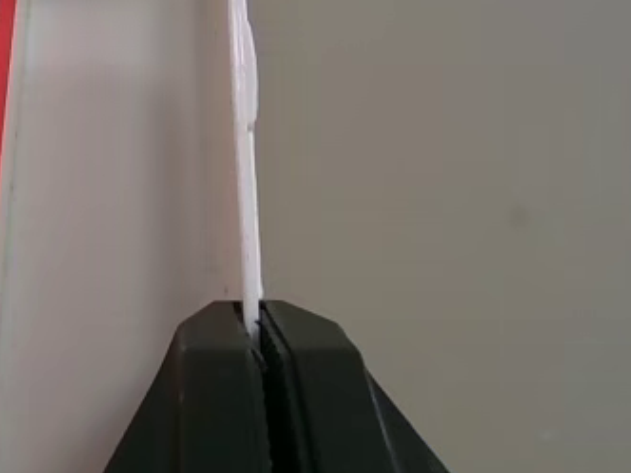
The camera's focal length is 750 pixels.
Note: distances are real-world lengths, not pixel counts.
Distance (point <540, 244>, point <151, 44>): 7 cm
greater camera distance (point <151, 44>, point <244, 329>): point <151, 44>
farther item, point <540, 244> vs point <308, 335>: point <540, 244>
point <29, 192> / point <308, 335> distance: 5 cm
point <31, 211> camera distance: 11 cm
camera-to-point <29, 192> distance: 11 cm
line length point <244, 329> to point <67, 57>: 7 cm
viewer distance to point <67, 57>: 12 cm
